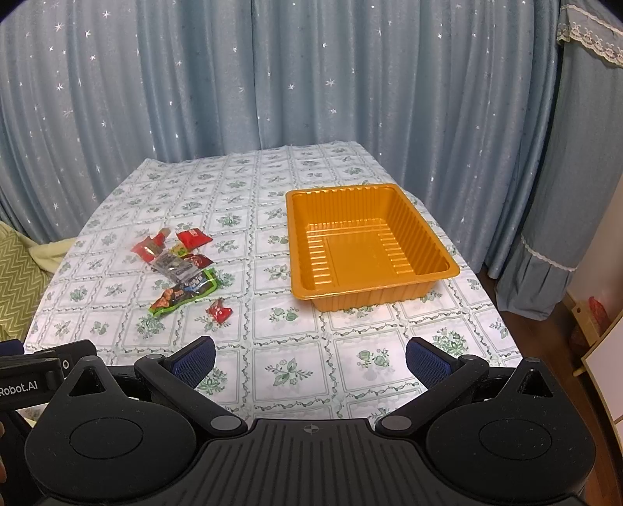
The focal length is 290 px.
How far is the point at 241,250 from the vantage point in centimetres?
51.3

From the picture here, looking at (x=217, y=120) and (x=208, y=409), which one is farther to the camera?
(x=217, y=120)

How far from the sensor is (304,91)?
88.0cm

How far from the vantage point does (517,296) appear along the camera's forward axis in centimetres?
121.2

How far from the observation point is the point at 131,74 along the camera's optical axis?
0.687m

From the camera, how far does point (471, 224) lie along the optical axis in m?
1.331

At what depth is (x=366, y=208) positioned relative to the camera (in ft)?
1.824

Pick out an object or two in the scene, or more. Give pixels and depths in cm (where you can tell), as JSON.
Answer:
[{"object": "grey packet", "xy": [173, 269], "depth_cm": 45.2}, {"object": "green-edged packet", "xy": [183, 290], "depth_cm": 41.5}, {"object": "empty orange tray", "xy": [298, 241], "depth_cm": 42.8}, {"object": "white board", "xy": [608, 350]}]

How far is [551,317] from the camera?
1.233 meters

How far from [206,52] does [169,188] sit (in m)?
0.522

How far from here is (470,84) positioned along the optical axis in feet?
2.858

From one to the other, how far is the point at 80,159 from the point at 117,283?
784 mm

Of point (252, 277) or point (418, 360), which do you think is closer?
point (418, 360)

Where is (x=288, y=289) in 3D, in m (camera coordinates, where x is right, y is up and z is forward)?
(-0.032, -0.030, 0.434)

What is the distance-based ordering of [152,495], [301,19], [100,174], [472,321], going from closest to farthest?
[152,495] → [472,321] → [301,19] → [100,174]

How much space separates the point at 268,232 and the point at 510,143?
3.879ft

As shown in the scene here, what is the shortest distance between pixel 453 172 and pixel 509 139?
0.332 meters

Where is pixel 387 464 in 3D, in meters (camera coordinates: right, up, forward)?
(0.014, -0.037, 0.044)
